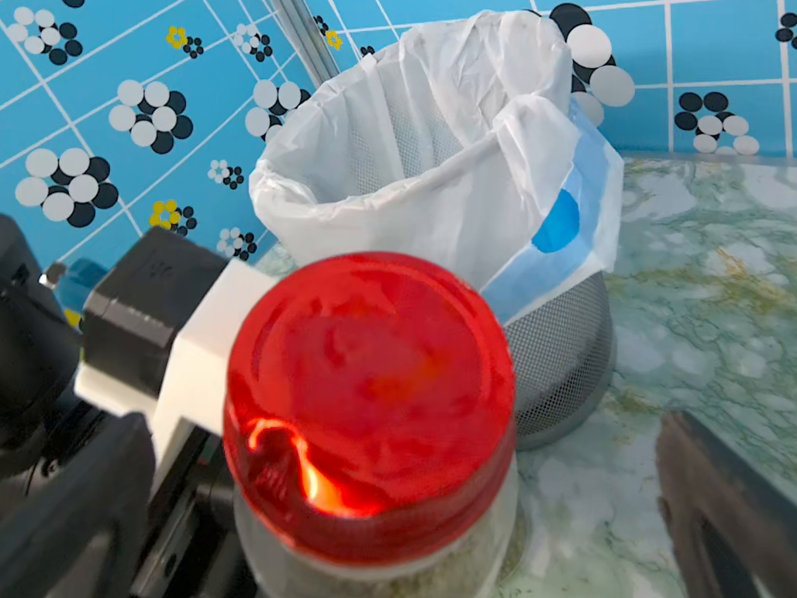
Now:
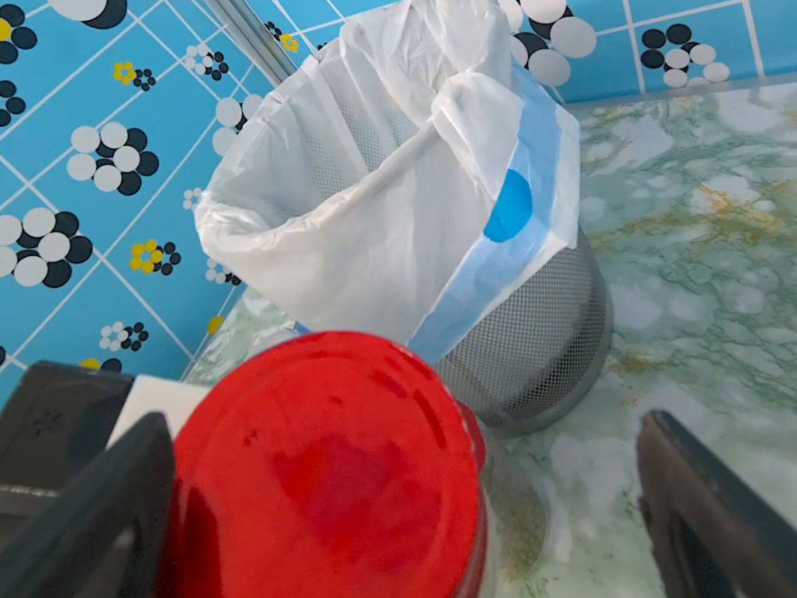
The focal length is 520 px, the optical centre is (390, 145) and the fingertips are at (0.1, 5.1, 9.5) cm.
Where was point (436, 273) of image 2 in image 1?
[472, 273]
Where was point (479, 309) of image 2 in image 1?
[511, 313]
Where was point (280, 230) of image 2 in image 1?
[338, 205]
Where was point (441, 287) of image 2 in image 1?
[481, 284]
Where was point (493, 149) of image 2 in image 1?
[549, 169]
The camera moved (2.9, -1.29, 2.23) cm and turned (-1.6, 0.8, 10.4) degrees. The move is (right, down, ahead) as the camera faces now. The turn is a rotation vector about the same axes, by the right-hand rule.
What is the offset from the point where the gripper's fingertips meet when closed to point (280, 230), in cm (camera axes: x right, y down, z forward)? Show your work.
Match in image 1: (338, 205)
Lens distortion: small
With the camera's turn undone = (338, 205) rotated by (1.6, -0.8, -10.4) degrees = (341, 200)
Parallax in x = 341 - 280 = 61 px
Pixels from centre = 341 - 390 = -49 px
Depth = (focal length * move right - pixels from centre * move ahead) / parallax = (520 * 2.9 - (-49) * 2.23) / 61 = (1508 - (-109.27)) / 61 = 1617.27 / 61 = 26.5 cm
Right of the camera ~ -5.6 cm
Down from the camera ~ 4.1 cm
Offset = (right, down, depth) - fingertips = (-5.6, 4.1, 26.5) - (0.1, 5.1, 9.5) = (-5.7, -1.0, 17.0) cm
If I closed now, would that point be between the fingertips? no
